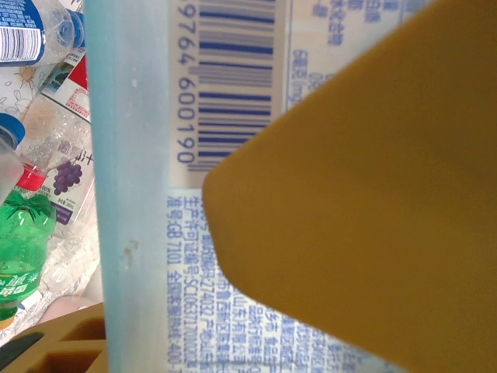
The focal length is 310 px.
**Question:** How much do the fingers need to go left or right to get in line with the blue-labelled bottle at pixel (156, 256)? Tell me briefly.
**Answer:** It comes to 0.7 inches left.

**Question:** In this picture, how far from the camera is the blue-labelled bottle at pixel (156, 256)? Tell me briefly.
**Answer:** Roughly 2.2 inches from the viewpoint.

